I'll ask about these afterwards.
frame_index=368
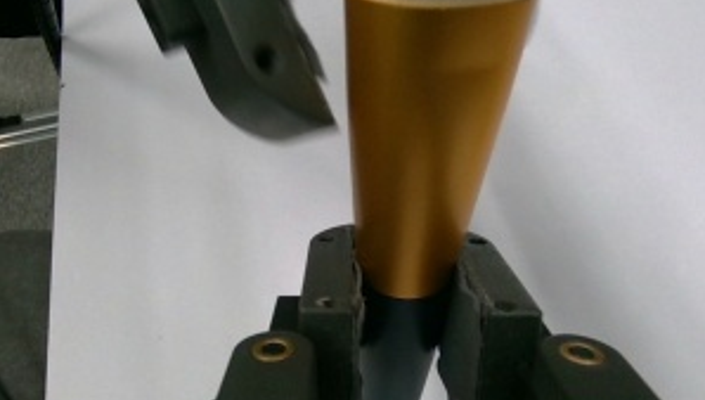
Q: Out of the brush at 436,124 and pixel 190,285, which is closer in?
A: Depth-wise, of the brush at 436,124 and pixel 190,285, the nearer is the brush at 436,124.
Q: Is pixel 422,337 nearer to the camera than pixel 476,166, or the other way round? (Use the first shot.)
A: In the depth comparison of pixel 476,166 and pixel 422,337, the closer one is pixel 476,166.
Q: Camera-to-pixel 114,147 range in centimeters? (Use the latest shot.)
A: The range from the camera to pixel 114,147 is 26.1 cm.
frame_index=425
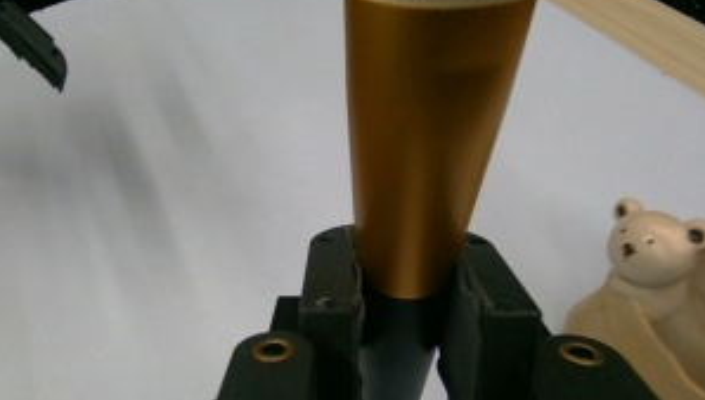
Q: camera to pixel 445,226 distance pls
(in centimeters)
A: The camera's distance to pixel 445,226 comes out to 7.5 cm.
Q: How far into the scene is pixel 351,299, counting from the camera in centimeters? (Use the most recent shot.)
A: From where the picture was taken, pixel 351,299 is about 7.5 cm away.
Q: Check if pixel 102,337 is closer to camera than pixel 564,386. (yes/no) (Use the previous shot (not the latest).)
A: No
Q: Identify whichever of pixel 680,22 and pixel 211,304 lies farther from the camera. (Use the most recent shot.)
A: Out of pixel 680,22 and pixel 211,304, the one further from the camera is pixel 680,22.
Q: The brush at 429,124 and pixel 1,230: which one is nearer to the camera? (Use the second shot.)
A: Of the brush at 429,124 and pixel 1,230, nearest the camera position is the brush at 429,124.
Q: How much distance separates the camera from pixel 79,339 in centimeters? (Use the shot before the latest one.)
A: The estimated depth of pixel 79,339 from the camera is 20.3 cm.
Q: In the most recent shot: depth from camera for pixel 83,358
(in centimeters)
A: Looking through the camera, pixel 83,358 is about 27.0 cm away.
